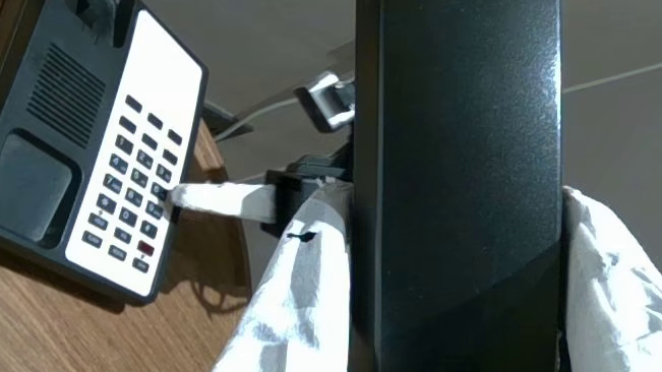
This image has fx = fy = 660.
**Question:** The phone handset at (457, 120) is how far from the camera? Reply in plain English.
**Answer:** The estimated depth of the phone handset at (457, 120) from the camera is 3.9 inches.

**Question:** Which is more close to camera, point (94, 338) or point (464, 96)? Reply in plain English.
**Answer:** Of point (94, 338) and point (464, 96), the one in front from the camera's view is point (464, 96).

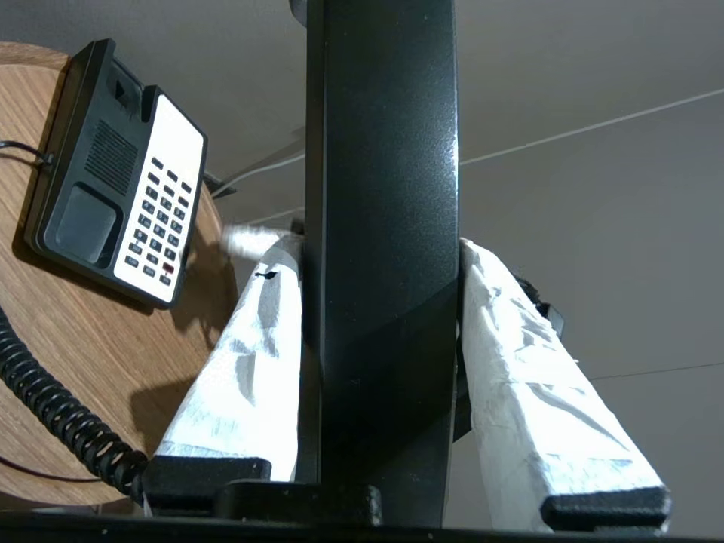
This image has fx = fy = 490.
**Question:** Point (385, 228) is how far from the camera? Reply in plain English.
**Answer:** The estimated depth of point (385, 228) from the camera is 4.0 inches.

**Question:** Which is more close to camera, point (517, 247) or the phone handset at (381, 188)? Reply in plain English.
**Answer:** Of point (517, 247) and the phone handset at (381, 188), the one in front from the camera's view is the phone handset at (381, 188).

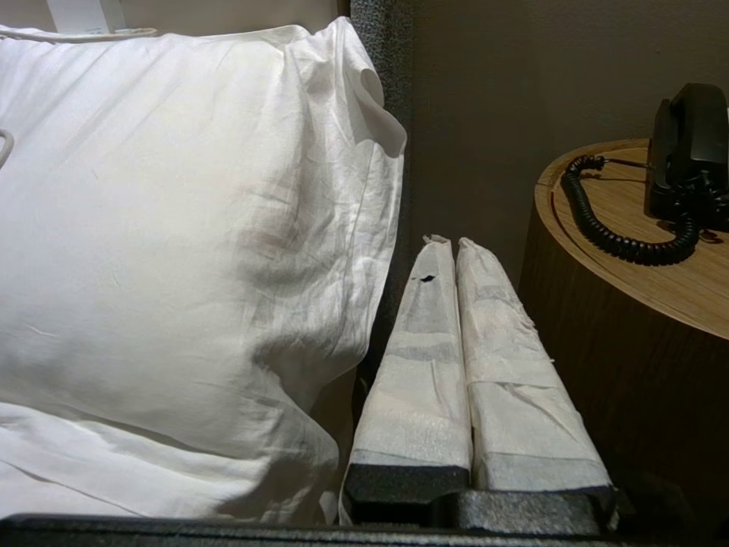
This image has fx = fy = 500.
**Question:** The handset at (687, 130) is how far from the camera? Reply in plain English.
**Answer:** The estimated depth of the handset at (687, 130) from the camera is 17.2 inches.

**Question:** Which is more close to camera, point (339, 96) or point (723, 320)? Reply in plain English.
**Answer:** Of point (339, 96) and point (723, 320), the one in front from the camera's view is point (723, 320).

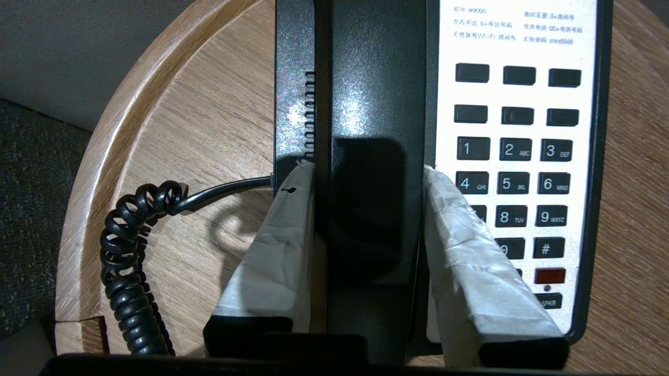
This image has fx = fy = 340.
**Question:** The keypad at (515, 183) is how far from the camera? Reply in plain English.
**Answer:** The estimated depth of the keypad at (515, 183) from the camera is 6.1 inches.

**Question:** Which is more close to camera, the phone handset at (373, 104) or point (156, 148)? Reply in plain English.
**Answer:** Of the phone handset at (373, 104) and point (156, 148), the one in front from the camera's view is the phone handset at (373, 104).

